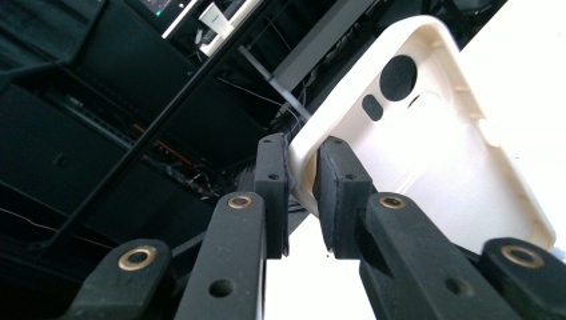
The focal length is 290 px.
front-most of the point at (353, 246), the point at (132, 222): point at (353, 246)
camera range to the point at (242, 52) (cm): 135.5
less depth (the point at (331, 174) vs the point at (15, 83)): point at (331, 174)
